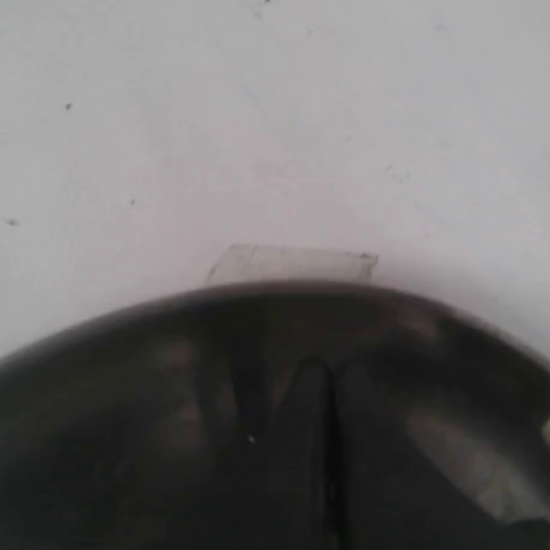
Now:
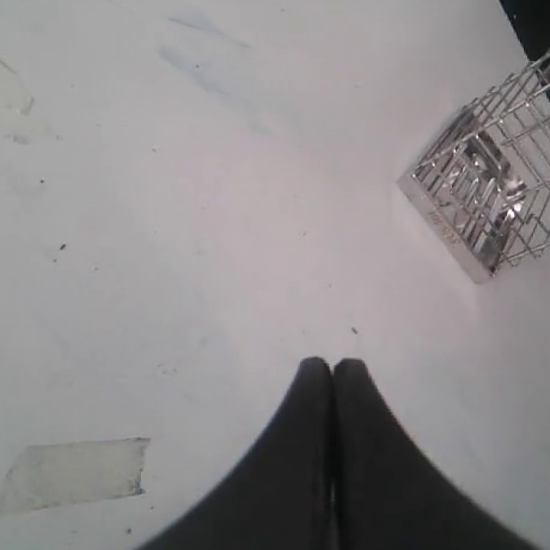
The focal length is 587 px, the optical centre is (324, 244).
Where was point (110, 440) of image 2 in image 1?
[331, 250]
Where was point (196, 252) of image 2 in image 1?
[435, 18]
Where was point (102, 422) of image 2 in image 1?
[320, 226]
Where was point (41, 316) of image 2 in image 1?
[242, 80]
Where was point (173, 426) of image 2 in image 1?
[408, 243]
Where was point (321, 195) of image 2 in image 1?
out of view
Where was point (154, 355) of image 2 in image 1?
[383, 150]
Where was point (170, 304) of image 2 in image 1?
[402, 84]
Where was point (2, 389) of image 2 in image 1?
[200, 167]
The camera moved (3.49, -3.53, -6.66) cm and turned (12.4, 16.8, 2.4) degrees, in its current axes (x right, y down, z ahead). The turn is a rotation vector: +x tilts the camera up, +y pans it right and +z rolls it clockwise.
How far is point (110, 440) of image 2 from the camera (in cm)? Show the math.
Match in image 1: (331, 250)
Lens distortion: small
With the camera's turn undone = (331, 250) rotated by (-12.4, -16.8, -2.4) degrees = (155, 387)
Shift in y = 387 - 440 = -53 px
Pixels from centre = 387 - 244 = 143 px
Depth = (focal length * move down - pixels from centre * move ahead) / shift = (587 * (-3.53) - 143 * (-6.66)) / (-53) = (-2072.11 - (-952.38)) / (-53) = -1119.73 / (-53) = 21.1 cm
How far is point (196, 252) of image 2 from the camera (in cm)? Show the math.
Match in image 1: (435, 18)
Lens distortion: small
With the camera's turn undone = (435, 18) rotated by (-12.4, -16.8, -2.4) degrees = (253, 156)
Shift in y = 156 - 252 = -96 px
Pixels from centre = 156 - 244 = -88 px
Depth = (focal length * move down - pixels from centre * move ahead) / shift = (587 * (-3.53) - (-88) * (-6.66)) / (-96) = (-2072.11 - 586.08) / (-96) = -2658.19 / (-96) = 27.7 cm
